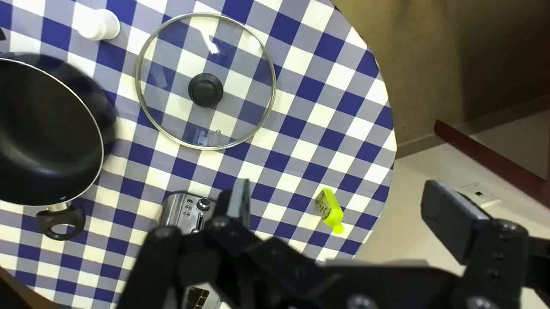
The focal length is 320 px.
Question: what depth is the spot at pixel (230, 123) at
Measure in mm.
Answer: Roughly 604 millimetres

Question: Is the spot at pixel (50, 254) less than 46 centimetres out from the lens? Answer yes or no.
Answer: No

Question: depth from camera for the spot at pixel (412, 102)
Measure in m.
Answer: Roughly 1.402 metres

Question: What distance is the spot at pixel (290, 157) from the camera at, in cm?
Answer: Roughly 64.9 centimetres

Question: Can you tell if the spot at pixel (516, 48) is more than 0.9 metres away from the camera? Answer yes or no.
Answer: Yes

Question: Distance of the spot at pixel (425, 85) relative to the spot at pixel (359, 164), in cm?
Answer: Roughly 91.5 centimetres

